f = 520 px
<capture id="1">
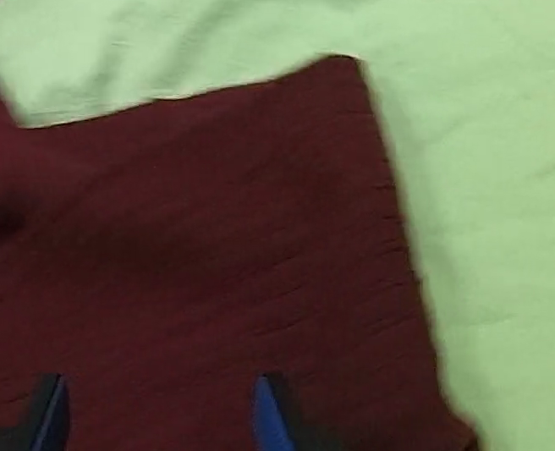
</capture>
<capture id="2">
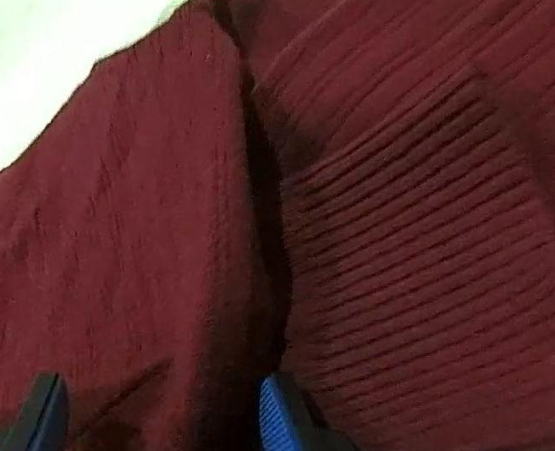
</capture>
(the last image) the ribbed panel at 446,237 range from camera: 11 cm.
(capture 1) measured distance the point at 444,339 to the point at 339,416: 5 cm.
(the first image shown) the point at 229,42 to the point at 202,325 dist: 16 cm.
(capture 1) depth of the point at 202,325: 18 cm.
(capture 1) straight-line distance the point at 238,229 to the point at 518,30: 16 cm.
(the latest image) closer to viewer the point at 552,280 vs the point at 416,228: The point at 552,280.
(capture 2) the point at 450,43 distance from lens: 12 cm.
